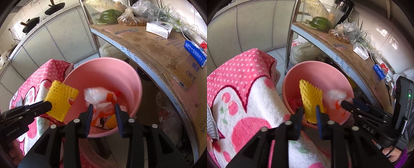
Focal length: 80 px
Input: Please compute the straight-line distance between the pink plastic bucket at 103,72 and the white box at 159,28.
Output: 9.0 in
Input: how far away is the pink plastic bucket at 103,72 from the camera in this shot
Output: 10.9 in
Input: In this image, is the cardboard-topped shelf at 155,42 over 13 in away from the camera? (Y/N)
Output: N
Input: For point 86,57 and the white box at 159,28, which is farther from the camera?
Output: point 86,57
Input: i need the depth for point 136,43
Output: 5.7 in
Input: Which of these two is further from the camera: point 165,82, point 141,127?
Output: point 165,82
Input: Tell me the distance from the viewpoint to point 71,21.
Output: 24.0 in
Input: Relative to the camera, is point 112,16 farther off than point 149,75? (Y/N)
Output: Y
